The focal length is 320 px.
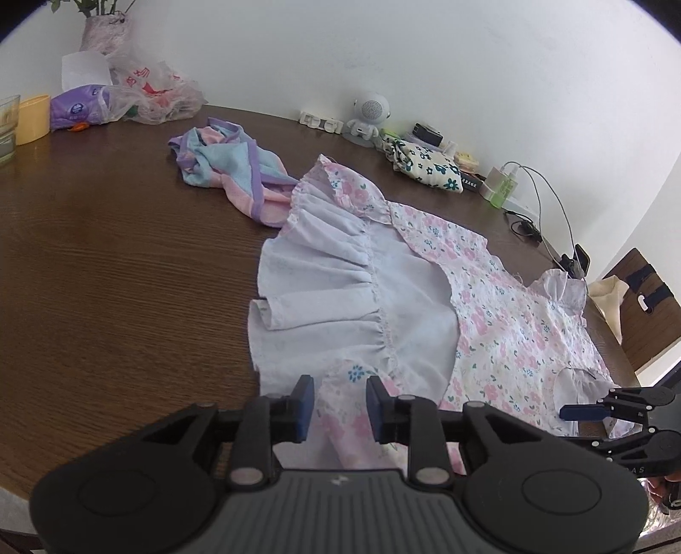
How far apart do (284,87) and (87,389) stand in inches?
28.27

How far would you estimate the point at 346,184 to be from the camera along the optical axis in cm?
36.0

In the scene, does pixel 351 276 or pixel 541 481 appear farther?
pixel 351 276

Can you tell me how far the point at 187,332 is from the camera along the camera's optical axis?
0.199 meters

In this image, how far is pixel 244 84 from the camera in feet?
1.878

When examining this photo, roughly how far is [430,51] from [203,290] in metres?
0.736

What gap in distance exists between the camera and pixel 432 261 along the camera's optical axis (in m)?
0.354

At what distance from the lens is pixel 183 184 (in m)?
0.317

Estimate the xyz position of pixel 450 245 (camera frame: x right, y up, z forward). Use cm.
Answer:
(15.0, 8.5, 40.6)

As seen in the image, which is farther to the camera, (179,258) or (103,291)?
(179,258)

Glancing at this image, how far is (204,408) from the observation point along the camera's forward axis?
0.090 metres

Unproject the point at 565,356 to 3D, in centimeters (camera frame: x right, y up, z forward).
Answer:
(29.2, -6.4, 33.4)

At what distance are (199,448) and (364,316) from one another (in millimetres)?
195

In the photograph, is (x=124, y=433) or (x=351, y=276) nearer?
(x=124, y=433)

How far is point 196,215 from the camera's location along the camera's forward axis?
0.938 ft

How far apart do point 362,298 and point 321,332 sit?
0.189ft

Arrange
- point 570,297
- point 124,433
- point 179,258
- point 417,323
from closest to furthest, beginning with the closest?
1. point 124,433
2. point 179,258
3. point 417,323
4. point 570,297

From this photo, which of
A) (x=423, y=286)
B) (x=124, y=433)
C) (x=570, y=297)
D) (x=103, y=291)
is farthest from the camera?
(x=570, y=297)

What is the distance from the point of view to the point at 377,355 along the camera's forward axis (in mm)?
229

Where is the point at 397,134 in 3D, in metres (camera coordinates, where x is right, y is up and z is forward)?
(0.143, 0.435, 0.702)

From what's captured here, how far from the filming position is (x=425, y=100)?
2.087ft

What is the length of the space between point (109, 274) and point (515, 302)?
44.6 cm
